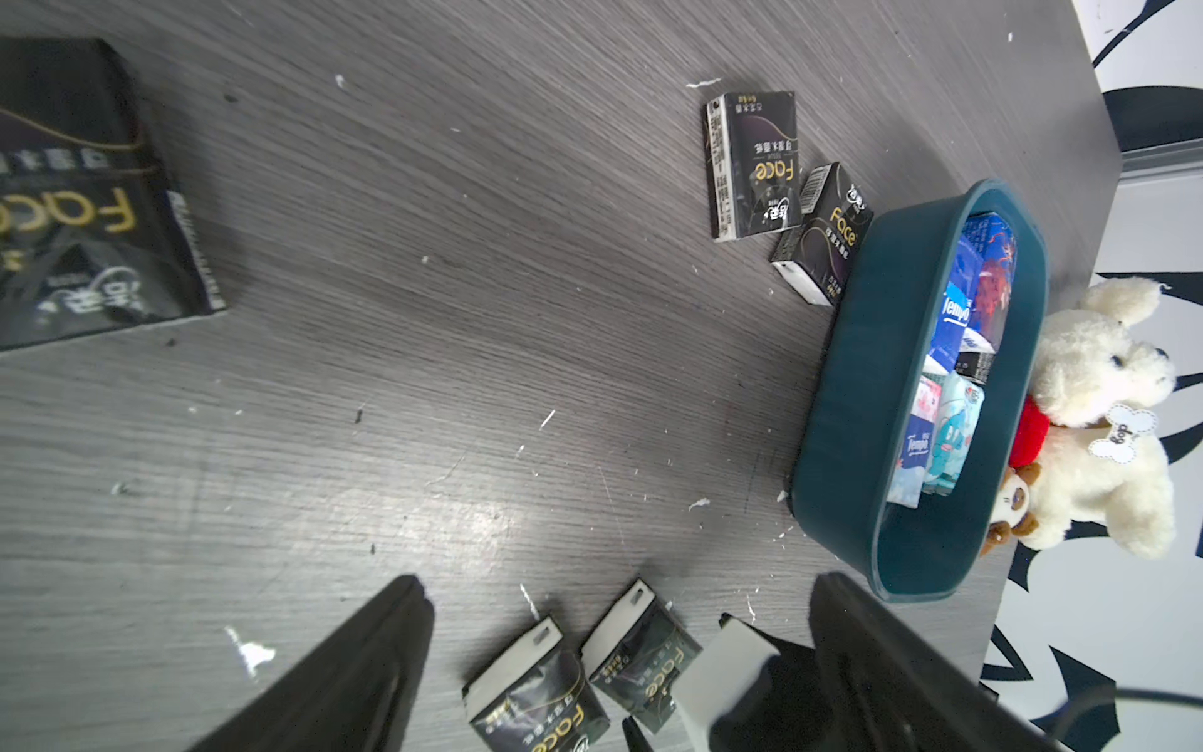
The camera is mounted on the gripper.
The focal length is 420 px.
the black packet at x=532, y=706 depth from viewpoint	17.9cm
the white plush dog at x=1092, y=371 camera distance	40.3cm
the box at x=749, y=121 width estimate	4.8cm
